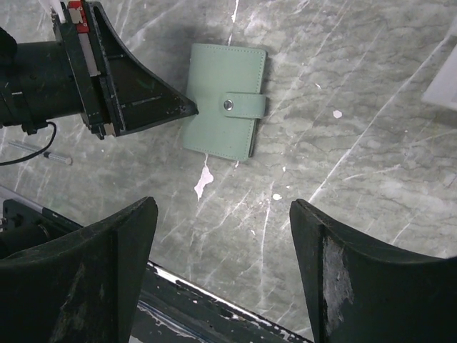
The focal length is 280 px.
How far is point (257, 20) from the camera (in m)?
0.260
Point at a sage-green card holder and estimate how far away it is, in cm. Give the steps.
Location: (226, 74)
Edge pixels: (219, 156), (231, 46)
Apparent span = sqrt((231 - 219)**2 + (156 - 46)**2) = 111 px
True span ~ 10.3 cm
Distance from the camera = focal length * true span / apparent span = 280 * 10.3 / 111 = 26.0 cm
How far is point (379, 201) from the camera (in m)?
0.240
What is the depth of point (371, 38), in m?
0.226
